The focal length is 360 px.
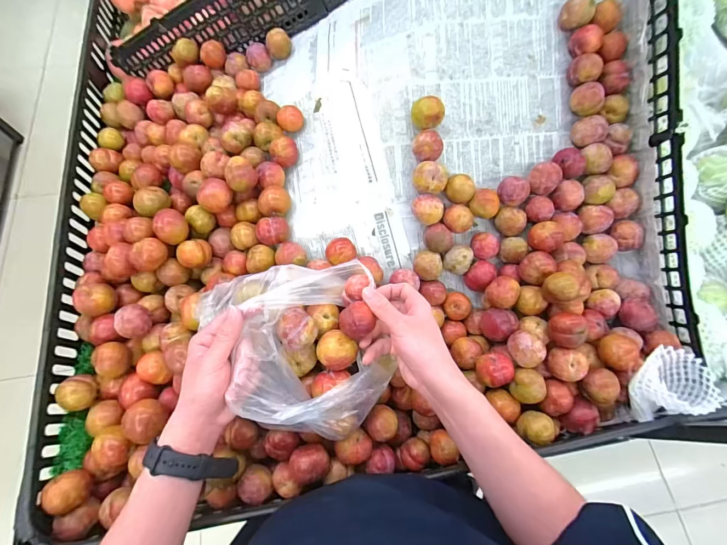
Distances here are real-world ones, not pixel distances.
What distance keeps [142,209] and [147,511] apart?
386 millimetres

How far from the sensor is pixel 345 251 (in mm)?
490

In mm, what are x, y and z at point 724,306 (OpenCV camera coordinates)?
(535, 51, 527)

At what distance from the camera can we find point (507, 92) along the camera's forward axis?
530 millimetres

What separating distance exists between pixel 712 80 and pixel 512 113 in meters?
0.342

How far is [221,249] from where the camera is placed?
1.722 ft

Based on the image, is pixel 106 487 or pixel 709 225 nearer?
pixel 106 487

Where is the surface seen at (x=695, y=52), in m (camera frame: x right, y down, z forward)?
(0.520, -0.344, 0.557)

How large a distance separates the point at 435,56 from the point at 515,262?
1.064ft

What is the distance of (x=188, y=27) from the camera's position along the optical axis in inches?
24.29

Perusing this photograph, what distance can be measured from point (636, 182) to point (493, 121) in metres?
0.229

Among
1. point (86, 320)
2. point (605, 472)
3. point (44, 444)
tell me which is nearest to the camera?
point (44, 444)

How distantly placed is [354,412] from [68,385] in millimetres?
370

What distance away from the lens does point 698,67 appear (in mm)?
563

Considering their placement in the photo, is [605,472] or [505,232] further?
[605,472]

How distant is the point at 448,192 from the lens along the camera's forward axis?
0.505 meters

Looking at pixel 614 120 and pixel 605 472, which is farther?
pixel 605 472

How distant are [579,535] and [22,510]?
569 mm

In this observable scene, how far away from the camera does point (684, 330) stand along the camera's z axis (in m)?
0.475

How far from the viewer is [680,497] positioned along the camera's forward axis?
1.609 metres

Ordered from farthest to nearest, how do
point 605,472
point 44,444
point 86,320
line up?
point 605,472, point 86,320, point 44,444

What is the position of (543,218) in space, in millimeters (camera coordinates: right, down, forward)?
(260, -78, 514)

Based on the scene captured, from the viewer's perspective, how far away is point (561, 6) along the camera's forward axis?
1.727 ft
